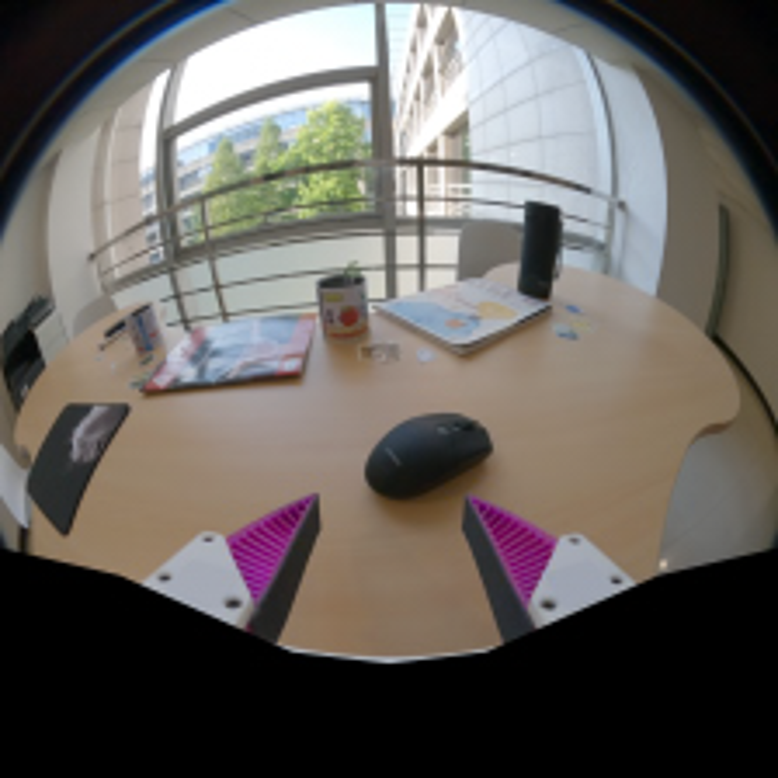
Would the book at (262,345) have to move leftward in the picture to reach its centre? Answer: no
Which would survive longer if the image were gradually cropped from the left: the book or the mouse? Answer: the mouse
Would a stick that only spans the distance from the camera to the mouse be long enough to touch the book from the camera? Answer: no
